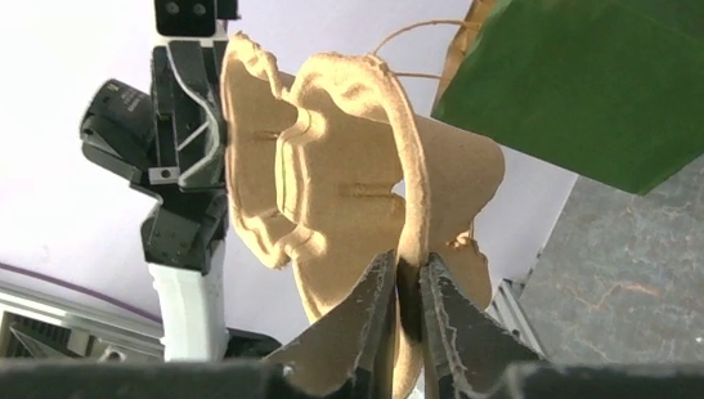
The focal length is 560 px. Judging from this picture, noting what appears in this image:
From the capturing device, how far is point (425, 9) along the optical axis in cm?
81.9

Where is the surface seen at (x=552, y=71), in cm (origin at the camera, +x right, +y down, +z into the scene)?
(18.9, -12.1, 50.5)

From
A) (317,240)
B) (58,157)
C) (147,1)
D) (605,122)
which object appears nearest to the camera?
(317,240)

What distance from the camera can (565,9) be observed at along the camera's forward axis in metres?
0.45

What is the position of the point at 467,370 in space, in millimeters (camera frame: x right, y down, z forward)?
(15, 22, 72)

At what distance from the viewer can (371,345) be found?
0.09 metres

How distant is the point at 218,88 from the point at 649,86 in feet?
1.26

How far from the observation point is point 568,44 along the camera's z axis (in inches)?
18.75

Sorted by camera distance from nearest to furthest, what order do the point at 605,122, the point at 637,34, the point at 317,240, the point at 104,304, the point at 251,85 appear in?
the point at 317,240 < the point at 251,85 < the point at 637,34 < the point at 605,122 < the point at 104,304

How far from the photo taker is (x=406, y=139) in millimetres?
136

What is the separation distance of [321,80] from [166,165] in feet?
0.93

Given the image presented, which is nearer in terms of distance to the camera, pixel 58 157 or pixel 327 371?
pixel 327 371

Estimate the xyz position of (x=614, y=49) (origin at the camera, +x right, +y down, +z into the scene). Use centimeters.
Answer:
(23.3, -13.3, 46.9)

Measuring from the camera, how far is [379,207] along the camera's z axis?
19.3 cm

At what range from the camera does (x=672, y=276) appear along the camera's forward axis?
523 mm

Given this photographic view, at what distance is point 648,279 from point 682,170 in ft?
0.41

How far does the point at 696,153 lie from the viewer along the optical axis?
1.774 feet

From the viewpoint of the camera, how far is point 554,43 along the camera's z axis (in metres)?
0.48

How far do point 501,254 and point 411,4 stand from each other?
17.08 inches

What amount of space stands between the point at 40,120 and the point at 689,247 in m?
0.89

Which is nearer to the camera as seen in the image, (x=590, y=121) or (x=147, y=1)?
(x=590, y=121)

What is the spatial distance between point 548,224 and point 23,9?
0.85m

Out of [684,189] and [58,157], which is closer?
[684,189]
